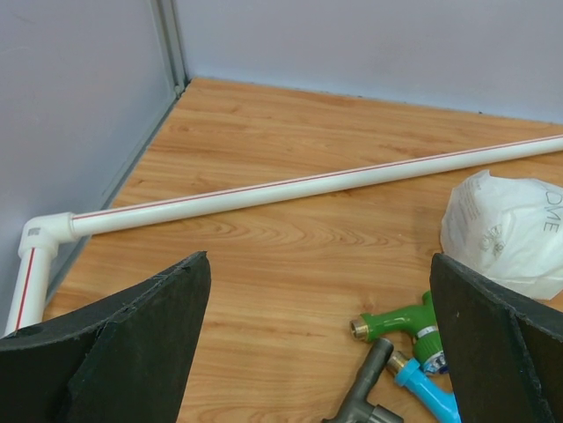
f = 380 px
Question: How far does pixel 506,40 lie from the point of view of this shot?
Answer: roughly 57.8 centimeters

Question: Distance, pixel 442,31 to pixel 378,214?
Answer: roughly 34.2 centimeters

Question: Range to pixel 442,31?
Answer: roughly 58.9 centimeters

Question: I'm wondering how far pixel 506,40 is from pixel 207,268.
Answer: roughly 65.4 centimeters

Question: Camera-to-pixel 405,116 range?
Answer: roughly 63.5 centimeters

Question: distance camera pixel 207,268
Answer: roughly 15.0 centimeters

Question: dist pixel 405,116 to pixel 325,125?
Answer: roughly 14.7 centimeters

